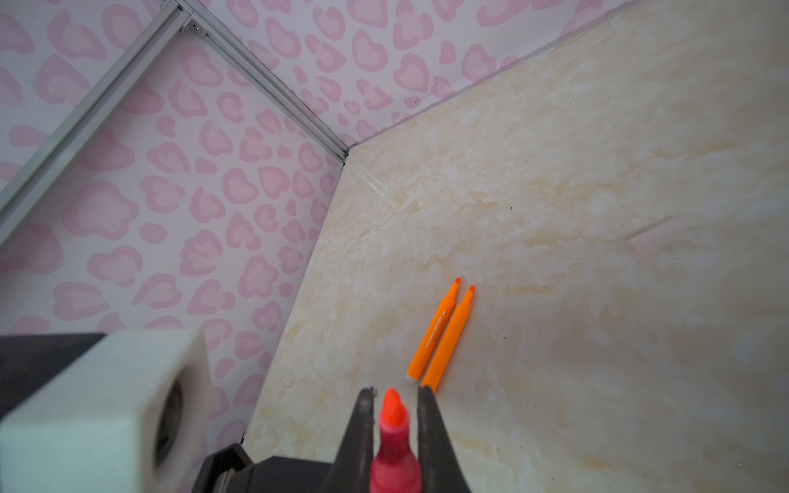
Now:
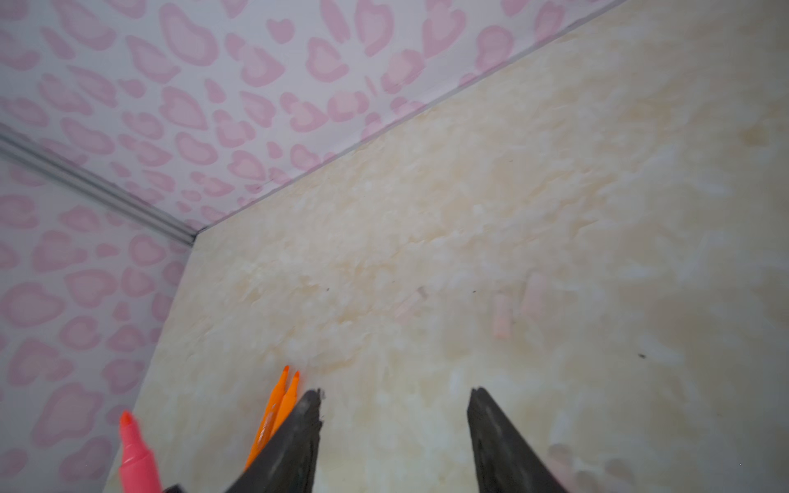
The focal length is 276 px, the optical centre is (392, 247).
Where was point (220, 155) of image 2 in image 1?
[389, 59]
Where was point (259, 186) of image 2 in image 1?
[418, 100]
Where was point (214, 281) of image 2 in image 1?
[369, 191]
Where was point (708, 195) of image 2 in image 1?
out of view
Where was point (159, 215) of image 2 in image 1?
[322, 126]
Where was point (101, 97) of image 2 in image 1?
out of view
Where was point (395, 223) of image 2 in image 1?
[627, 134]
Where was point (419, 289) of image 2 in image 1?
[674, 218]
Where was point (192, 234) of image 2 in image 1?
[344, 150]
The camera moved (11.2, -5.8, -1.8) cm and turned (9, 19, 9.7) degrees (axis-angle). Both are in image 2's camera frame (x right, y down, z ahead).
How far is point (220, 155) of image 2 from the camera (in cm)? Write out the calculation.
Match in image 1: (389, 59)
Lens distortion: small, but non-square pixels can throw off triangulation
Depth: about 54.9 cm
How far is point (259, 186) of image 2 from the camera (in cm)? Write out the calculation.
Match in image 1: (418, 100)
Lens distortion: small, but non-square pixels can throw off triangulation
Depth: about 61.7 cm
